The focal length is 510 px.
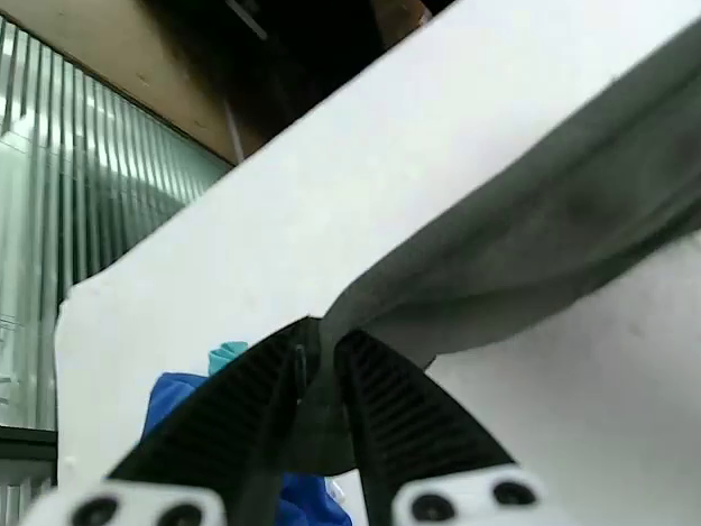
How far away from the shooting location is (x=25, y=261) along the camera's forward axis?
0.786 meters

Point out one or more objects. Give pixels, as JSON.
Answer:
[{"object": "cloth", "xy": [531, 240]}]

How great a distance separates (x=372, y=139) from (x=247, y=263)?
180 millimetres

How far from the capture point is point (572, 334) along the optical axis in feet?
1.125

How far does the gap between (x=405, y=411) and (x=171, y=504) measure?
0.044 metres

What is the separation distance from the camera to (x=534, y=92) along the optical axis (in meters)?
0.425

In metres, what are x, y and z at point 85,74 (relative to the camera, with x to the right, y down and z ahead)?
(-0.591, -0.421, 1.134)

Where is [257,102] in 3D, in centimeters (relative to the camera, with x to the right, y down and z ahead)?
(-32.2, -55.5, 175.5)

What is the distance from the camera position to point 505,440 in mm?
341

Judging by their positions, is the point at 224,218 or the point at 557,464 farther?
the point at 224,218

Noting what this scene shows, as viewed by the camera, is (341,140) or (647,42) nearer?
(647,42)

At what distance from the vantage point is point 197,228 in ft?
1.943

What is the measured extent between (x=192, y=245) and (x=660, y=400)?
1.556ft

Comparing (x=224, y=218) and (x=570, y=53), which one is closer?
(x=570, y=53)

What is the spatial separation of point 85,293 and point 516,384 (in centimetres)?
55.4

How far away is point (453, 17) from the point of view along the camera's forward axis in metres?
0.502

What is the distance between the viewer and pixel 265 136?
5.436ft

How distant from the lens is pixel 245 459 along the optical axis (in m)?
0.086
